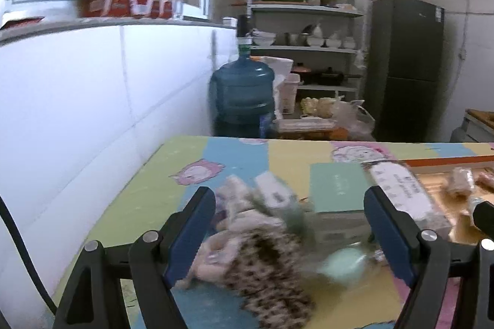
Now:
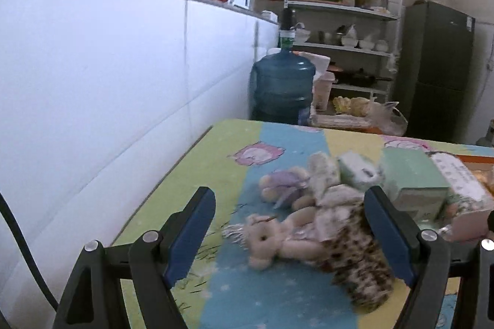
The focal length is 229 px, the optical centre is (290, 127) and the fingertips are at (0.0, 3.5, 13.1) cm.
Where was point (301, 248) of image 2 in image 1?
[210, 273]
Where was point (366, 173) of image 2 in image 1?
[276, 197]
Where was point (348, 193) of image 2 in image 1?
[255, 219]
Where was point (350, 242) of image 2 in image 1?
[242, 273]
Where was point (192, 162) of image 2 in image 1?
[136, 185]
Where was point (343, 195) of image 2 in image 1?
[250, 221]
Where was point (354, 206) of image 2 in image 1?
[249, 237]
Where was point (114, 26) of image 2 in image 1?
[50, 69]
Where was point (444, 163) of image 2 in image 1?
[384, 175]
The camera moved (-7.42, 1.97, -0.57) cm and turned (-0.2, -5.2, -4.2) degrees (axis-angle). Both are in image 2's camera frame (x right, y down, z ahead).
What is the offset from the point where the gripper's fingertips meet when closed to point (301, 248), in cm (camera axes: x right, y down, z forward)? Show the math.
Match in image 1: (210, 273)
Lens distortion: too large to triangulate
Depth by eye ~ 18.1 cm
Right of the camera ~ 0.9 cm
Down from the camera ~ 10.7 cm
From the fingertips = (right, down, depth) - fingertips = (0.9, 10.7, 18.1) - (0.0, 3.5, 13.1) = (0.9, 7.2, 5.0) cm
Would the fingertips close on that exact spot? no
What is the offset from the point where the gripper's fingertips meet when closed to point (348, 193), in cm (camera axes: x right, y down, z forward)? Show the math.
Match in image 1: (255, 219)
Lens distortion: too large to triangulate
Depth by eye ~ 20.5 cm
Right of the camera ~ 5.4 cm
Down from the camera ~ 6.2 cm
From the fingertips = (right, down, depth) - fingertips = (5.4, 6.2, 20.5) - (0.0, 3.5, 13.1) = (5.4, 2.7, 7.4) cm
Would the fingertips close on that exact spot? no
